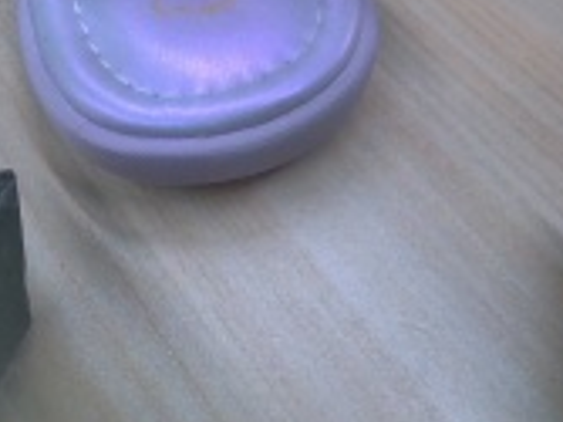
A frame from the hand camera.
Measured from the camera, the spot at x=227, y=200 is 11 cm away.
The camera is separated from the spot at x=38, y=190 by 11 cm.
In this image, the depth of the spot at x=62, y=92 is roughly 10 cm.
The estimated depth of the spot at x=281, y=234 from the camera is 11 cm.
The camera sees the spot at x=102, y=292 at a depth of 10 cm.
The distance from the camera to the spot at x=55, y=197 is 11 cm.
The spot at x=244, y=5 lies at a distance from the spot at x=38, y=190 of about 4 cm.
